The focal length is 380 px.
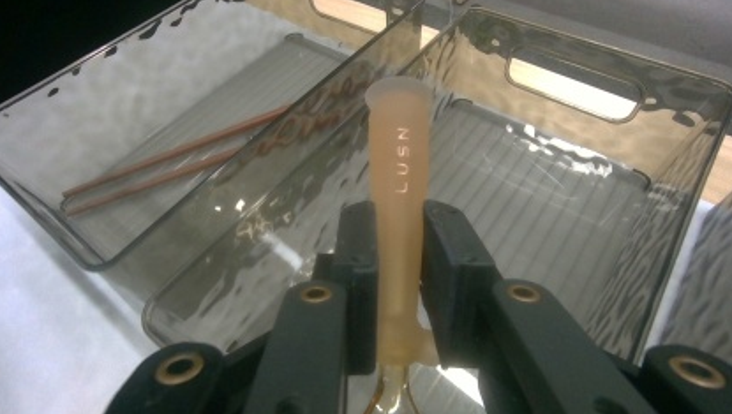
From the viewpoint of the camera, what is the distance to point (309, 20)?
0.35 meters

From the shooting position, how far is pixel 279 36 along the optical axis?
1.214ft

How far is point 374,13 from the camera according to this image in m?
0.31

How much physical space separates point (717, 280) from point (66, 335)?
0.34m

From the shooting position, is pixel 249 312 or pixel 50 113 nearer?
pixel 249 312

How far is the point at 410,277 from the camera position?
87 millimetres

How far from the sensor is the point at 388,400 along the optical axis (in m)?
0.08

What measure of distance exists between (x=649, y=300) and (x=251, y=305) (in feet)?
0.59

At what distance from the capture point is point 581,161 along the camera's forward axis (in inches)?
10.52

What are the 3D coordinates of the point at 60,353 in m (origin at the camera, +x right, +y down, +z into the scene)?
(-0.175, 0.084, 0.217)

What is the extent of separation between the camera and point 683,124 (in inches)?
8.60

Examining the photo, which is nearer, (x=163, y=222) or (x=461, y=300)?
(x=461, y=300)

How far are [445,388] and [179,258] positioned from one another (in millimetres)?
148

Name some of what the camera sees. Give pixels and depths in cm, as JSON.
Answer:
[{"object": "beige plastic utensil handle", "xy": [397, 161], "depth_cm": 9.0}]

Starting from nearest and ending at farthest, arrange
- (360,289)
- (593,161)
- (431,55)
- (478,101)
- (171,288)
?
(360,289) → (171,288) → (431,55) → (593,161) → (478,101)

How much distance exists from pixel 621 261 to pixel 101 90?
351 millimetres

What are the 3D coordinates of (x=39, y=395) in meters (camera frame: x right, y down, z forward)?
(-0.176, 0.102, 0.205)

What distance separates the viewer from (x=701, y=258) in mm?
209
